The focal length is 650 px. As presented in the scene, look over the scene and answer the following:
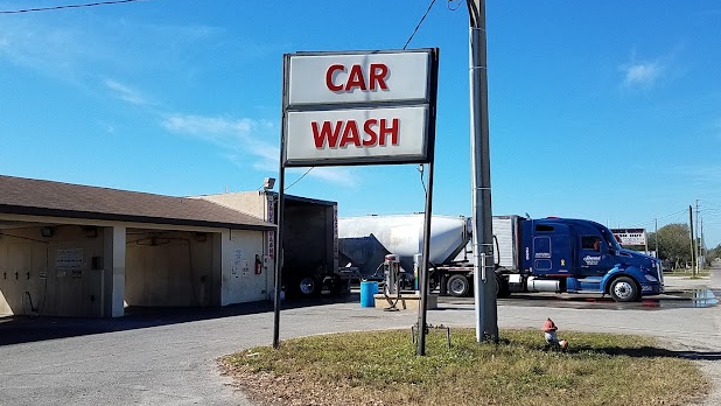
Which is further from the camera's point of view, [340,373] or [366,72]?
[366,72]

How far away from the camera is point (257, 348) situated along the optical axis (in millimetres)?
11685

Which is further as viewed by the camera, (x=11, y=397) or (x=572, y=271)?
(x=572, y=271)

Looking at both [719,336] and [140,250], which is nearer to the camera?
[719,336]

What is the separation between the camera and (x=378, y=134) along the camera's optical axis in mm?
11223

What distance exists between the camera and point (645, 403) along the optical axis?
7.22 meters

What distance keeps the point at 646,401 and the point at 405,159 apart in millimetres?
5447

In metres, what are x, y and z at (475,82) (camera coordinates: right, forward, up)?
(2.07, 11.59, 2.17)

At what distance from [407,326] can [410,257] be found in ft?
51.6

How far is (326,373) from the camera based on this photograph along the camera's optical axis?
8979mm

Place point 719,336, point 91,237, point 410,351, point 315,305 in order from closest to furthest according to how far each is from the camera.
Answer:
1. point 410,351
2. point 719,336
3. point 91,237
4. point 315,305

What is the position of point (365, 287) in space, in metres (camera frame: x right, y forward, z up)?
(0.19, 22.67, -2.98)

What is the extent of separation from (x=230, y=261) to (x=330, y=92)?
571 inches

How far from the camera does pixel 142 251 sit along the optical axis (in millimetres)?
26791

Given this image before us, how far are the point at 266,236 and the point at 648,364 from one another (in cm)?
1918

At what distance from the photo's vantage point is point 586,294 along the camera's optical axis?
28.8 meters

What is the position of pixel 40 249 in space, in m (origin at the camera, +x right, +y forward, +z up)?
(-10.84, 22.00, -1.56)

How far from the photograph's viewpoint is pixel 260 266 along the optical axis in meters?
26.7

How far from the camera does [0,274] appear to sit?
75.3 ft

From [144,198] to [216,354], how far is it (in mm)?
14208

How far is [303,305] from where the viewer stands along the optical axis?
24286 mm

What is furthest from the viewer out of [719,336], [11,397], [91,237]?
[91,237]

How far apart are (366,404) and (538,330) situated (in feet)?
25.0
